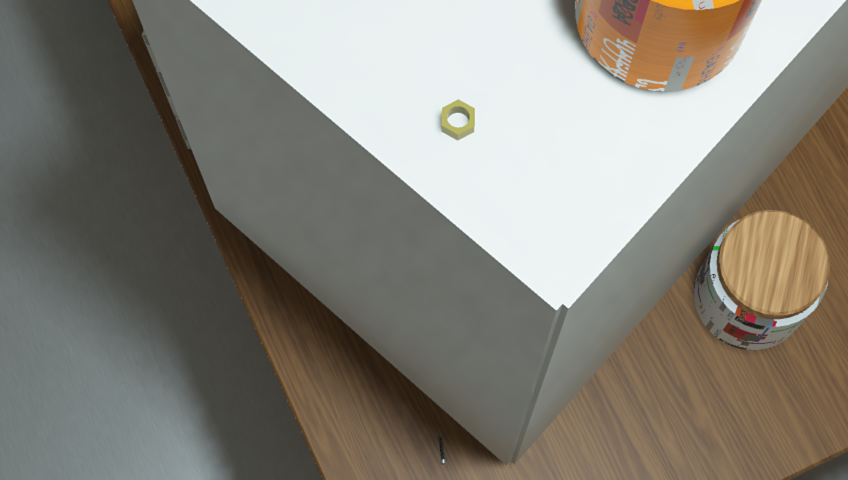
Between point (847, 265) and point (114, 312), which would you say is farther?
point (114, 312)

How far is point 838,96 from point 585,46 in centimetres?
52.8

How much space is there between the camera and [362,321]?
109.4 cm

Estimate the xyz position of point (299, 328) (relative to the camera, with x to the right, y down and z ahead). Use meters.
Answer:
(-0.095, 0.068, 1.151)

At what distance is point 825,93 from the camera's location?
3.515 feet

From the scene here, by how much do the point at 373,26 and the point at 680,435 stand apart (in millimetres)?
502

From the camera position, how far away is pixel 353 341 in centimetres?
114.8

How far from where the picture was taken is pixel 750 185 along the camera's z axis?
1.10 meters

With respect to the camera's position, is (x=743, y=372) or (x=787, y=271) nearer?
(x=787, y=271)

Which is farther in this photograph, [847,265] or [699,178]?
[847,265]

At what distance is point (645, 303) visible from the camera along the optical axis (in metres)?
1.07

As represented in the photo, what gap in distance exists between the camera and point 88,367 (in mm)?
1770

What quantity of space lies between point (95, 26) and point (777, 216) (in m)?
1.09

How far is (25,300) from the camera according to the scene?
5.889 ft

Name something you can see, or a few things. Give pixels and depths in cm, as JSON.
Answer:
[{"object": "nut", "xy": [463, 110], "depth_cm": 73.1}]

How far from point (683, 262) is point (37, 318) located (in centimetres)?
95.5

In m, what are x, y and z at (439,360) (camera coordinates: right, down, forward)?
(0.010, 0.080, 0.998)

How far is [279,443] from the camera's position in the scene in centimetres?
174.2
